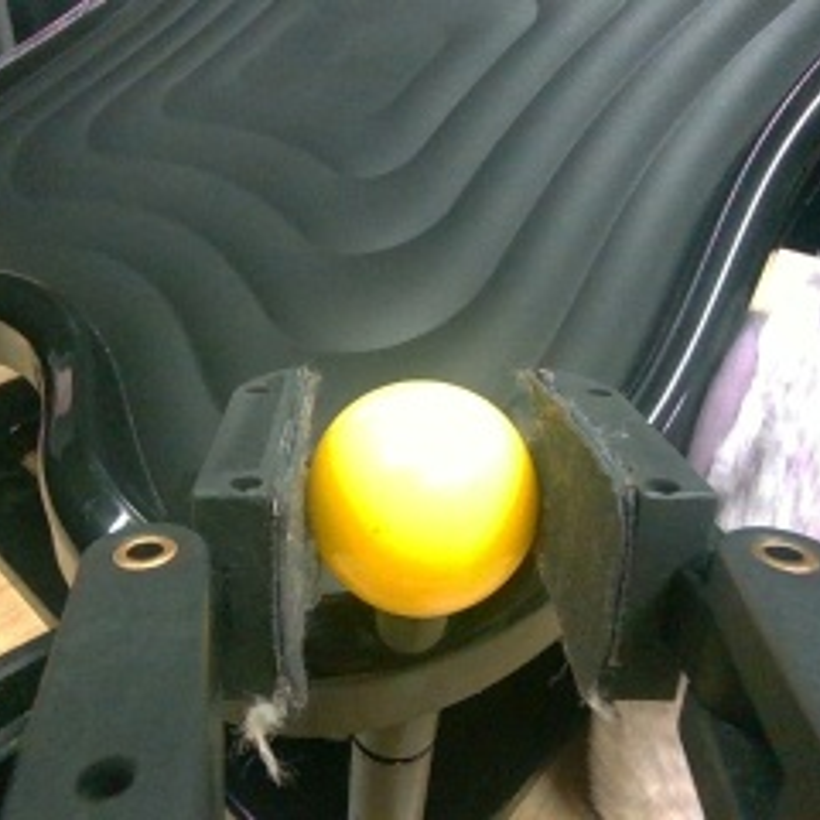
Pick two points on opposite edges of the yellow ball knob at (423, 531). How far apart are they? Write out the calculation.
Real size ≈ 2.7 cm
Opposite edges: (423, 380), (423, 616)
Apparent size = 616 - 380 = 236 px
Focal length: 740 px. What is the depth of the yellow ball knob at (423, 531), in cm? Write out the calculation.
Distance = focal length × real size / apparent size = 740 × 2.7 / 236 = 8.5 cm
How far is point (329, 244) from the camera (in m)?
0.187
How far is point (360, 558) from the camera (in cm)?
8.3
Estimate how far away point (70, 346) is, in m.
0.166
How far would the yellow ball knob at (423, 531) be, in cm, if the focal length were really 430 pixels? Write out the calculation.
Distance = focal length × real size / apparent size = 430 × 2.7 / 236 = 4.9 cm
